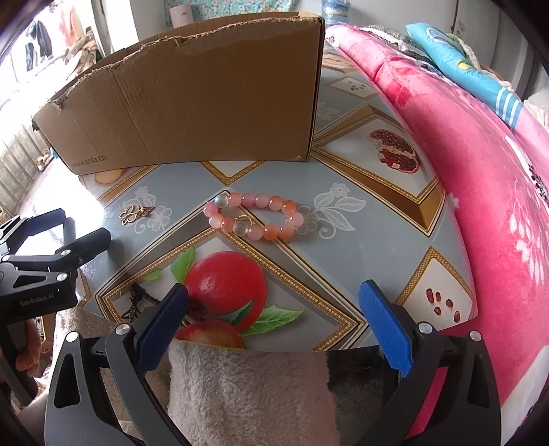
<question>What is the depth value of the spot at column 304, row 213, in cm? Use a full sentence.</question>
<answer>The camera sees the spot at column 304, row 213 at a depth of 14.1 cm.</answer>
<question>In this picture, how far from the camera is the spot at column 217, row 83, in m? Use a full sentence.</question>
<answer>The estimated depth of the spot at column 217, row 83 from the camera is 0.106 m.</answer>
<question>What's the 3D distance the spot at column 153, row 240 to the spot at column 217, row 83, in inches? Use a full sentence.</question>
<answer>A string stretched from the spot at column 153, row 240 to the spot at column 217, row 83 would measure 4.5 in.</answer>
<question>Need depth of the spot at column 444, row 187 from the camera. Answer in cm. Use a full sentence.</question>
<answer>The spot at column 444, row 187 is at a depth of 18.2 cm.</answer>
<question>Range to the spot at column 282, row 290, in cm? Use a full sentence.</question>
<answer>The z-distance from the camera to the spot at column 282, row 290 is 11.5 cm.</answer>
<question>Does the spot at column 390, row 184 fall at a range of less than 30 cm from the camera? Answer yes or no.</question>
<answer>yes</answer>
